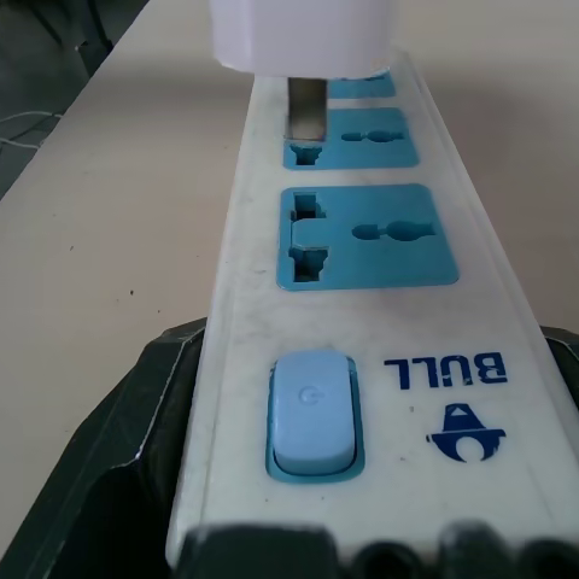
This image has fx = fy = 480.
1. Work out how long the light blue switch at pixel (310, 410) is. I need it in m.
0.017 meters
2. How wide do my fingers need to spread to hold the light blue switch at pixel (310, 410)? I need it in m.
0.011 meters
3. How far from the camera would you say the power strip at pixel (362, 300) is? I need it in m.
0.077 meters
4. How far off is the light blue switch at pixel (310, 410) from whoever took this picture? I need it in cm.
6.5 centimeters
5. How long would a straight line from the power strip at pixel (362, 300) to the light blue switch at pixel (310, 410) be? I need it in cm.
2.1 centimeters
